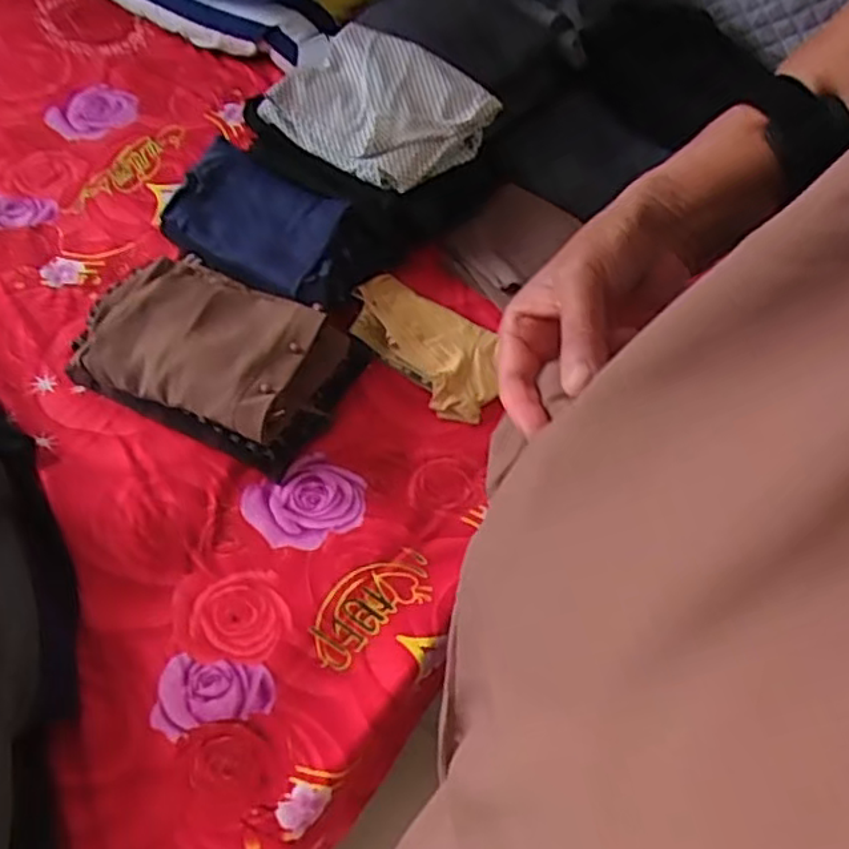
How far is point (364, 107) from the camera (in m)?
1.020
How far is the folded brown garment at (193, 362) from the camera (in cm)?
95.5
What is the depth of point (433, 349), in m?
0.988
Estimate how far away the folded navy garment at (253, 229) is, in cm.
106.0
